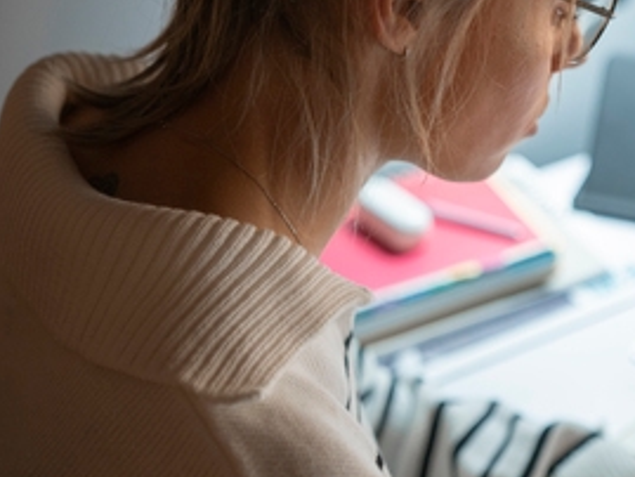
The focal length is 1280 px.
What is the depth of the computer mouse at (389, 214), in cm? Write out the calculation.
Edges: (359, 192), (425, 237)
Actual size ≈ 6.8 cm
Apparent size = √((425 - 359)² + (237 - 192)²) = 80 px
Depth = focal length · actual size / apparent size = 1280 · 6.8 / 80 = 108.8 cm
